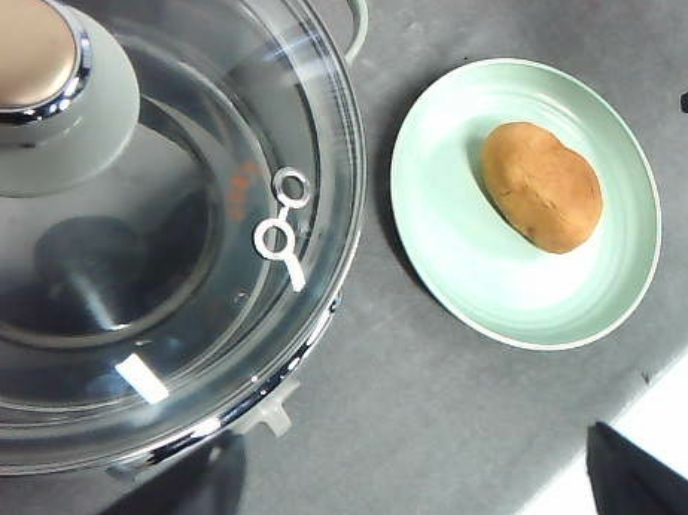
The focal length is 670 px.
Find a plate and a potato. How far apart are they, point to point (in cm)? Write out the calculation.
Plate: at (443, 246), depth ≈ 44.6 cm
Potato: at (542, 186), depth ≈ 43.7 cm
Gap in the image plane ≈ 7.5 cm
Depth gap = 44.6 − 43.7 = 0.9 cm
Total distance = √(gap in the image plane² + depth gap²) = √(7.5² + 0.9²) = 7.6 cm
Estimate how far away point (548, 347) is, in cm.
43.8
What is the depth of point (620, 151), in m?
0.50
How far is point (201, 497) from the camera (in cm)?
10.2
